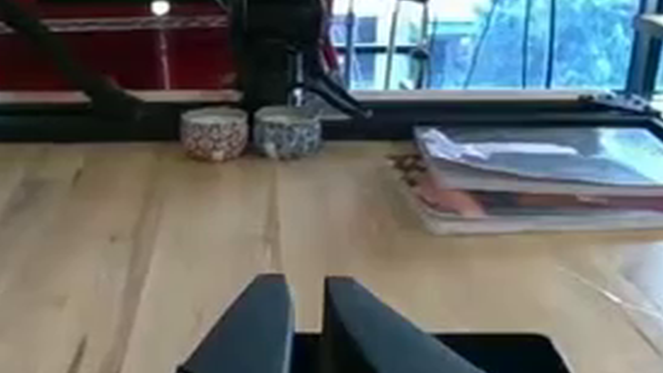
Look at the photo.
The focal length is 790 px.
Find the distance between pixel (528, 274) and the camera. 522 millimetres.
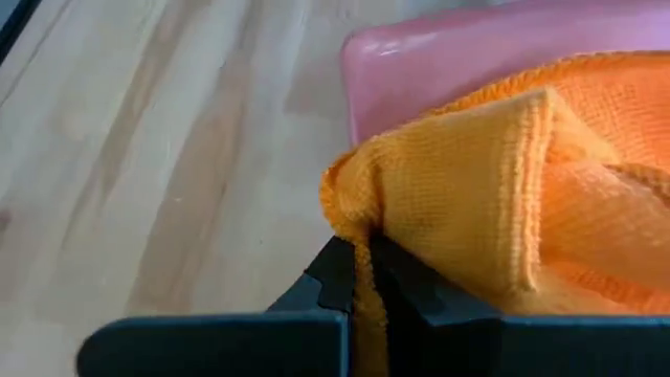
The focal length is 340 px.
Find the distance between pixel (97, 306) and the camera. 130 millimetres.
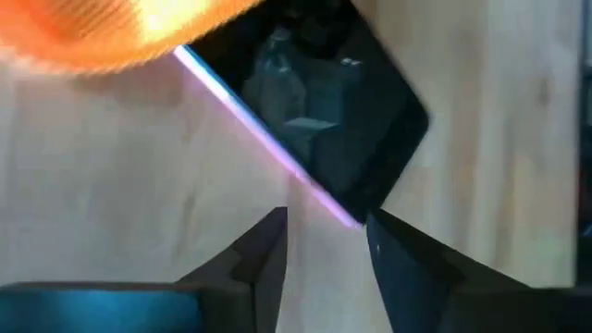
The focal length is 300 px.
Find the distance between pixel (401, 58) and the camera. 156 millimetres.
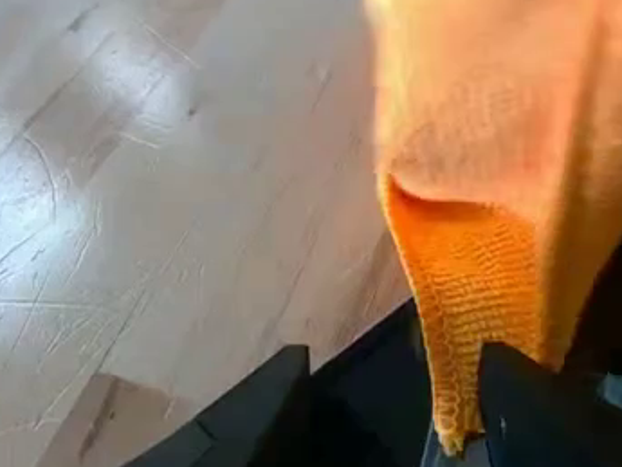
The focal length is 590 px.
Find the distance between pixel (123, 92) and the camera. 196 millimetres.
